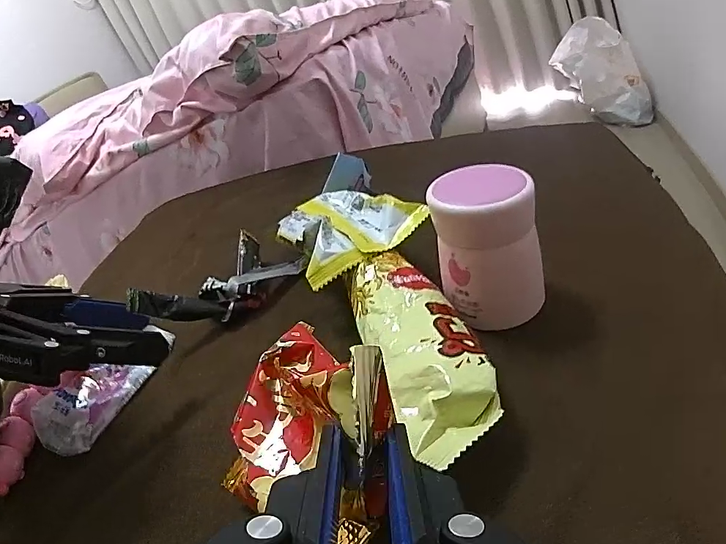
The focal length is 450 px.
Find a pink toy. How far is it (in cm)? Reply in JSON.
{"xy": [13, 444], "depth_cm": 21.9}
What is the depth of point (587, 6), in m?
1.482
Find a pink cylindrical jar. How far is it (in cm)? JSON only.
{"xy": [489, 253], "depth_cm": 18.9}
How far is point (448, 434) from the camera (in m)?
0.152
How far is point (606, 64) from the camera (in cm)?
128.9
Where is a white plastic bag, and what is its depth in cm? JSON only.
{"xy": [603, 70], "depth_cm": 130.4}
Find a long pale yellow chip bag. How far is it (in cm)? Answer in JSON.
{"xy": [427, 363], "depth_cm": 16.7}
